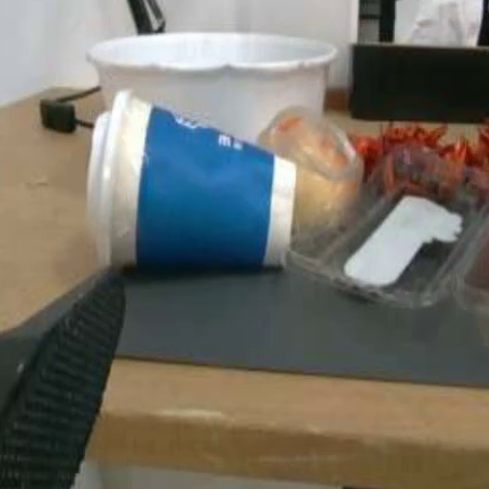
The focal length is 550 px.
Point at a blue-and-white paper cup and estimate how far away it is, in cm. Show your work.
Location: (184, 194)
Endpoints: (89, 175), (293, 194)
Span in the image = sqrt((293 - 89)^2 + (194 - 175)^2) = 205 px
Actual span ≈ 11.7 cm
Depth = focal length * actual span / span in the image = 550 * 11.7 / 205 = 31.4 cm
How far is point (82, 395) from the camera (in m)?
0.097
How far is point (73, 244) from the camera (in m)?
0.379
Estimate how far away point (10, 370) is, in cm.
8.0
